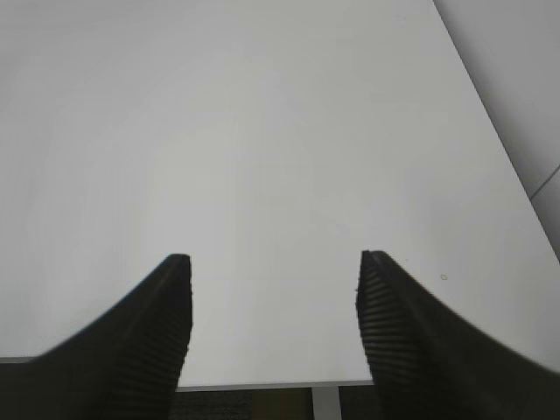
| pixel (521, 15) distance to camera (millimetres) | 498 |
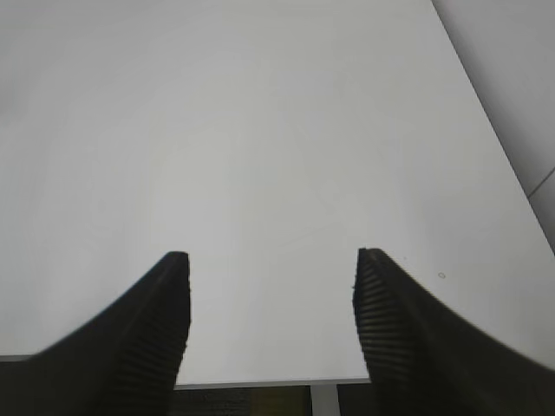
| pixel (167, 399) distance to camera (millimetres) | 98 |
